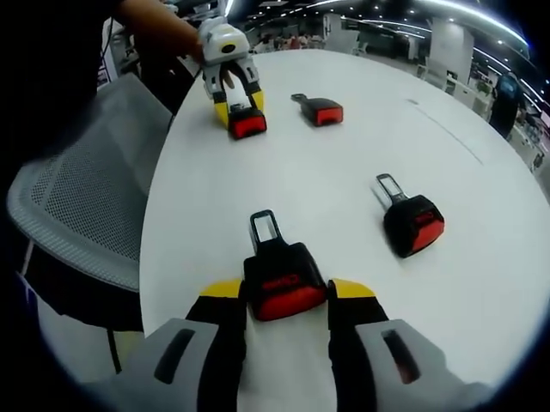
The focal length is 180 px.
Between the spot at (235, 124) and the spot at (417, 205), the one more in the foreground is the spot at (417, 205).
Measured from the camera, the closer of the spot at (376, 116) and the spot at (260, 83) is the spot at (376, 116).
Measured point to point, the spot at (379, 118) and the spot at (394, 80) are 504 millimeters apart.
Relative to the camera, the spot at (394, 80) sits at a depth of 508 millimeters.
The distance from the spot at (417, 205) to the spot at (272, 342) is 162 millimeters.
Seen from the camera, the spot at (379, 118) lies at a depth of 278 millimeters.
